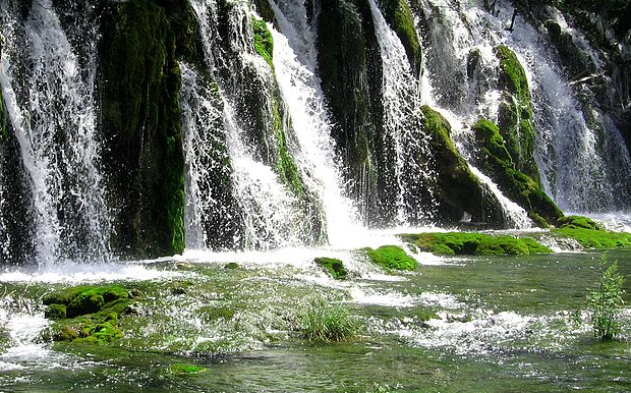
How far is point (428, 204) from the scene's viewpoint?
25313 mm

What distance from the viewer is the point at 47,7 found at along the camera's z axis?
1684 cm

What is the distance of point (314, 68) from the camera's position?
958 inches

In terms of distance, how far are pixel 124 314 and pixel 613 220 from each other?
2243 cm

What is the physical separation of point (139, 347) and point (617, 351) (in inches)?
230

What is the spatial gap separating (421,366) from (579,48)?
30249 millimetres

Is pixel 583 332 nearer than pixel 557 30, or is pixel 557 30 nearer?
pixel 583 332

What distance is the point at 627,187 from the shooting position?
34.8m

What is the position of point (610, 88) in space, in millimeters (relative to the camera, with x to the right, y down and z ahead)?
(12602, -4649, 36331)

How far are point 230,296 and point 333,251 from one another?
608cm

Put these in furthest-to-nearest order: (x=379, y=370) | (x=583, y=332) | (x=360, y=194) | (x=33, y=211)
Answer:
(x=360, y=194)
(x=33, y=211)
(x=583, y=332)
(x=379, y=370)

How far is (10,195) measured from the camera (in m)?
15.0

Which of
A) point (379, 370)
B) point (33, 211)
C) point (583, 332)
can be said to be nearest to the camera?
point (379, 370)

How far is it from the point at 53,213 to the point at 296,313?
601 cm

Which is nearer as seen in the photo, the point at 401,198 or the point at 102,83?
the point at 102,83

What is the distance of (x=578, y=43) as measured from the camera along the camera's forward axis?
123ft

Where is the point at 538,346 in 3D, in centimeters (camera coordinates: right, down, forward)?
(283, 190, 1084)

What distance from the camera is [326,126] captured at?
76.9ft

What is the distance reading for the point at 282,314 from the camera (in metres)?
11.8

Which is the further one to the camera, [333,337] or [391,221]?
[391,221]

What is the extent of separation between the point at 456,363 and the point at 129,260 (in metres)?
8.57

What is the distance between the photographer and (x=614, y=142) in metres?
35.1

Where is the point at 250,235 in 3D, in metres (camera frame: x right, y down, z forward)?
(-1.40, 0.85, 18.17)
